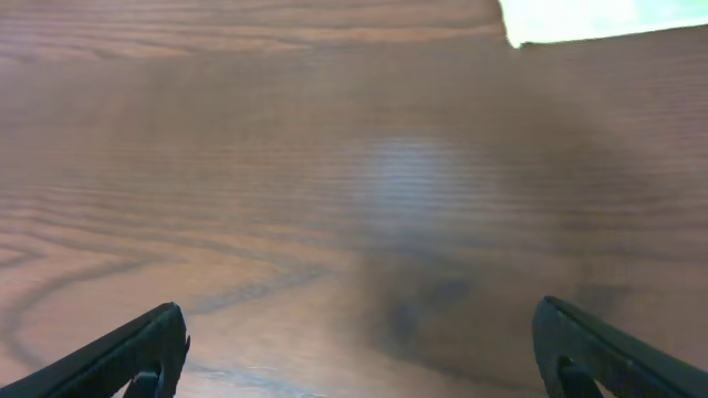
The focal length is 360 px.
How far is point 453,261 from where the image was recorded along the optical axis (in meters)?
0.199

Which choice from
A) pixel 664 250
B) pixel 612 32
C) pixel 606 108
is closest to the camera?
pixel 664 250

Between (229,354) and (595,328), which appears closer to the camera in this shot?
(595,328)

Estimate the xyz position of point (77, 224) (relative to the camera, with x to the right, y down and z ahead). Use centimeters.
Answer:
(-18.7, 1.9, 24.3)

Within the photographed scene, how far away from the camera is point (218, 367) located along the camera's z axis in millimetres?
191

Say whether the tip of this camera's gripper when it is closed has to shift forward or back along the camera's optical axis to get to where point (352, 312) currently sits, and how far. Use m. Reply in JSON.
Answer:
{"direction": "forward", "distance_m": 0.100}

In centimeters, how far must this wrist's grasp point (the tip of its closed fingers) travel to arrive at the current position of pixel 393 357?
10.1

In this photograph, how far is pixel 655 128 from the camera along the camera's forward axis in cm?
21.5

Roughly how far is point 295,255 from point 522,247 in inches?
5.05

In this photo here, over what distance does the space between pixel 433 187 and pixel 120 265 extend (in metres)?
0.203

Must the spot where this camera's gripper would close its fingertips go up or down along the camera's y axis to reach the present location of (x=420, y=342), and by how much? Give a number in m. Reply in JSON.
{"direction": "down", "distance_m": 0.039}

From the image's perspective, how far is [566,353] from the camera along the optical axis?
80 millimetres

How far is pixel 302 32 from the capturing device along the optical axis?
295mm

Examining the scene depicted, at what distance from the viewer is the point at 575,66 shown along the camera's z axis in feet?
0.796

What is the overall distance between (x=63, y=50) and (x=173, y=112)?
0.156 m

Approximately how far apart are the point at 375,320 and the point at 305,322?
0.038 meters

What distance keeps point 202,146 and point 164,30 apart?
0.479 feet

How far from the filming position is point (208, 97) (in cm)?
27.8

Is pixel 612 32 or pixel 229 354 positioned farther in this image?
pixel 612 32

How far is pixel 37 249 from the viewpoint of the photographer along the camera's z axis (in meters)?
0.239

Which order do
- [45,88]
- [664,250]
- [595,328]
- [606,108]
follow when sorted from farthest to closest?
1. [45,88]
2. [606,108]
3. [664,250]
4. [595,328]

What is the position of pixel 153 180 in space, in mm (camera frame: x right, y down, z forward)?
(-139, -12, 251)

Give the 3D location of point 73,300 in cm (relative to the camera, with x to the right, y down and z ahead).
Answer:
(-17.2, 6.4, 22.0)

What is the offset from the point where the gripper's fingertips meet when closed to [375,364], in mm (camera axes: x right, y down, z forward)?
(13, 50, 87)

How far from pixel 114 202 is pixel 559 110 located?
1.001 feet

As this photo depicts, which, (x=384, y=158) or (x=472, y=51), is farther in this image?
(x=472, y=51)

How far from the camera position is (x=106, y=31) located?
13.14 inches
